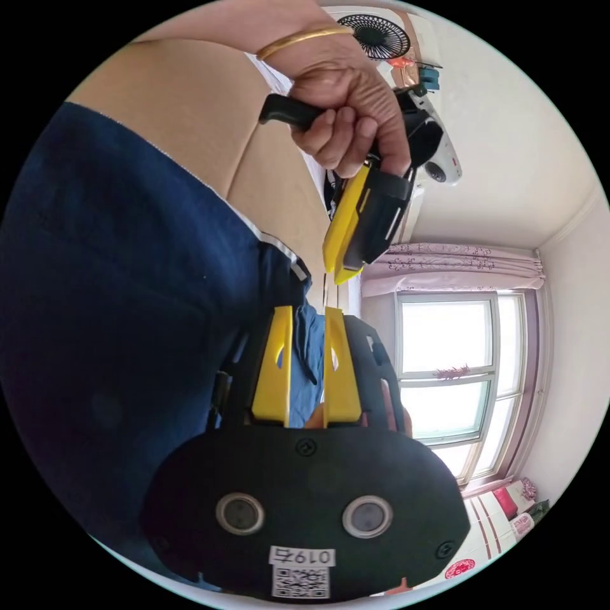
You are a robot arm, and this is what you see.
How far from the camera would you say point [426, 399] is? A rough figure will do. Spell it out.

Eleven feet.

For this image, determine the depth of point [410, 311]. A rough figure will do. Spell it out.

Twelve feet.

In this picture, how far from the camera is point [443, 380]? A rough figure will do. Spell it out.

Eleven feet.

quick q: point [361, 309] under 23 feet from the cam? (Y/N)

Y.

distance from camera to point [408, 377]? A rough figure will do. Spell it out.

Twelve feet.

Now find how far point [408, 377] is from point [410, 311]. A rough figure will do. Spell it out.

Five feet.

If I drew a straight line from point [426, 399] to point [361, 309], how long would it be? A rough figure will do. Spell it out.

Nine feet.

